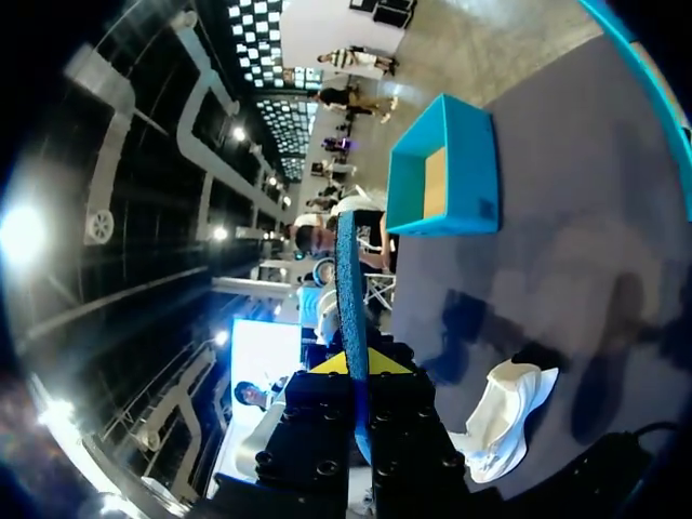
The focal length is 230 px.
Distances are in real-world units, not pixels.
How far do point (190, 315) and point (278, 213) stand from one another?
3.992 meters

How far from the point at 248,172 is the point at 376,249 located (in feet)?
21.329

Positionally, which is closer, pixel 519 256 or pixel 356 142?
pixel 519 256

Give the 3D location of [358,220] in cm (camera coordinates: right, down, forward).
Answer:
(-2.1, -32.2, 158.0)

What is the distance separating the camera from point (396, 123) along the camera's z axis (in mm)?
3350

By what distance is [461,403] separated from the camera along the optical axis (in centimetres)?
44.7

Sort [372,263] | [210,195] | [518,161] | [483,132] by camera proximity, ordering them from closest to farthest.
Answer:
1. [518,161]
2. [483,132]
3. [372,263]
4. [210,195]

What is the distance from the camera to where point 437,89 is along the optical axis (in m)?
2.026

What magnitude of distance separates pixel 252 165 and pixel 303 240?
20.963 ft

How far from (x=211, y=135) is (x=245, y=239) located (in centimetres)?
324.0

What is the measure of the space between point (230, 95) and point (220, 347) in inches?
277.24

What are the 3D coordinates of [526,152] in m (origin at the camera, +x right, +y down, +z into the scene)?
(0.321, -0.220, 0.317)

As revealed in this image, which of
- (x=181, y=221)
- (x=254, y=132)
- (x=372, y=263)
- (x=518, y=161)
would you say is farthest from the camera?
(x=254, y=132)

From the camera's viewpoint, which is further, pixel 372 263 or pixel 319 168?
pixel 319 168

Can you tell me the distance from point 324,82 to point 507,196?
7.213 meters

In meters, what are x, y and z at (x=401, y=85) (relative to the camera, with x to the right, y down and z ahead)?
(0.730, -3.261, 3.131)

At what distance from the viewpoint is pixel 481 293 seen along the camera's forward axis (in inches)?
17.91

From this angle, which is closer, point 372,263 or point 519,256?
point 519,256

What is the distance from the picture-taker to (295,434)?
5.9 centimetres

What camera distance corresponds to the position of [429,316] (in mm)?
675

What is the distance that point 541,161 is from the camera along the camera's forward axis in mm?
285

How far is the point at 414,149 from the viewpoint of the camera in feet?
2.211

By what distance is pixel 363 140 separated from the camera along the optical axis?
5.259 m
